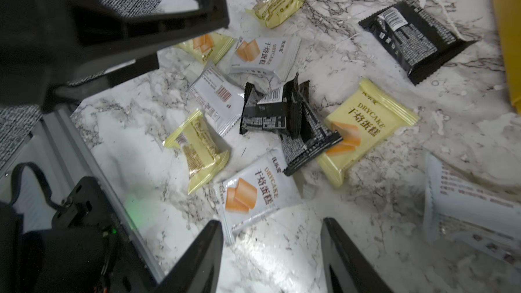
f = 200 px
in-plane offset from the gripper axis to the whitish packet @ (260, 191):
Left by 1.1 cm; down by 4.5 cm
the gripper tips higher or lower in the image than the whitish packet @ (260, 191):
Lower
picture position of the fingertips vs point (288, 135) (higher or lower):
Lower
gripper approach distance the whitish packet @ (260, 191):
7.0 cm
